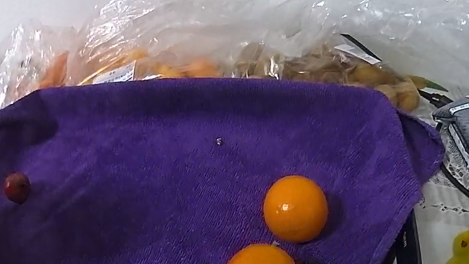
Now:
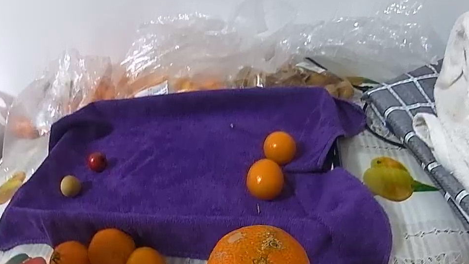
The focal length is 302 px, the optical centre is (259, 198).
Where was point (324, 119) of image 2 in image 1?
[385, 159]
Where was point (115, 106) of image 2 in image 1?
[61, 96]
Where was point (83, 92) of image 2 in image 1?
[32, 74]
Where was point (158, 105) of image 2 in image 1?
[114, 98]
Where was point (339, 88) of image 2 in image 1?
[399, 93]
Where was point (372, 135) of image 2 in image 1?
[451, 184]
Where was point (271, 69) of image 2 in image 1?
[294, 51]
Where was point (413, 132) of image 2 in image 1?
out of view
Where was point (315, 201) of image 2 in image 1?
out of view
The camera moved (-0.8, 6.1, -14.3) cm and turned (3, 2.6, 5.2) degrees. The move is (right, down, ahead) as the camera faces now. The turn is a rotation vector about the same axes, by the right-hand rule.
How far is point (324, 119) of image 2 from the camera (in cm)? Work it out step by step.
In image 1: (385, 159)
Lens distortion: too large to triangulate
Estimated depth ≈ 29.4 cm
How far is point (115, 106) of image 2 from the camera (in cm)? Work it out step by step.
In image 1: (61, 96)
Lens distortion: too large to triangulate
Estimated depth ≈ 37.5 cm
